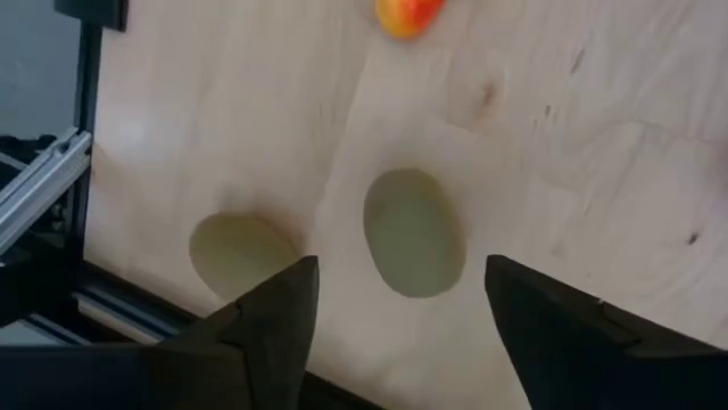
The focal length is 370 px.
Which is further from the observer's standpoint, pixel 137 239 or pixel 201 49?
pixel 137 239

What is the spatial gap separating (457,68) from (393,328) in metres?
0.173

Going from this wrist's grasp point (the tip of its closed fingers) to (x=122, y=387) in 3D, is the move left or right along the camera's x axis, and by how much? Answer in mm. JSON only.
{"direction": "left", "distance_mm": 35}

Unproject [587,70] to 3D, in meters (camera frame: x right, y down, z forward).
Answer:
(0.116, -0.072, 0.190)

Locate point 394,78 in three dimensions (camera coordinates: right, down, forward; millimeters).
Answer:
(17, -77, 217)

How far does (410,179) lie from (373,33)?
0.088 m

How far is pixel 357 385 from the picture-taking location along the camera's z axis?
0.277 meters

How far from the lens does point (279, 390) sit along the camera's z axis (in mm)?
74

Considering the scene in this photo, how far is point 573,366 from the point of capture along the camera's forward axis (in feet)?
0.223

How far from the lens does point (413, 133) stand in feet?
0.729

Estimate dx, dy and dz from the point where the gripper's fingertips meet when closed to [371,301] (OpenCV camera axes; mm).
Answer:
(-6, 46, 148)

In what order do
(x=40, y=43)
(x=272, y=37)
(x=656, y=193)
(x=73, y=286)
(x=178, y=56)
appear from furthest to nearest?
(x=73, y=286), (x=40, y=43), (x=178, y=56), (x=272, y=37), (x=656, y=193)

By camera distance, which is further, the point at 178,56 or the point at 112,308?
the point at 112,308

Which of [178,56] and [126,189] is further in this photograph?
[126,189]

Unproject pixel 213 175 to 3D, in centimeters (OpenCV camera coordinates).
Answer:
(-11.1, -2.3, 26.8)

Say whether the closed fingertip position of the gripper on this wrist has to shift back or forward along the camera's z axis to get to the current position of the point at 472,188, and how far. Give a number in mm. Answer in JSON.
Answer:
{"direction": "forward", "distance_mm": 111}

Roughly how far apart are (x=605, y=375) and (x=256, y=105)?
0.237 metres

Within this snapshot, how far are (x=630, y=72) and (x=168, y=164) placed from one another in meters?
0.300

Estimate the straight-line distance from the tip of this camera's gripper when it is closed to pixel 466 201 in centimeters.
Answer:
12.7

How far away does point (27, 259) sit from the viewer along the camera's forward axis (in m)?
0.284

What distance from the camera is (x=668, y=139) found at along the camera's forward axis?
0.617 feet

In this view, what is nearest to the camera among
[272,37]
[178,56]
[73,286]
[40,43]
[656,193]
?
[656,193]

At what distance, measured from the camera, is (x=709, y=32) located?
6.84 inches

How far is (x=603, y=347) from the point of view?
6.0cm

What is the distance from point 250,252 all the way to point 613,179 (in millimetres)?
217

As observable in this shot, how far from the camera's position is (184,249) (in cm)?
29.2

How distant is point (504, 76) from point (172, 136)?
0.230 meters
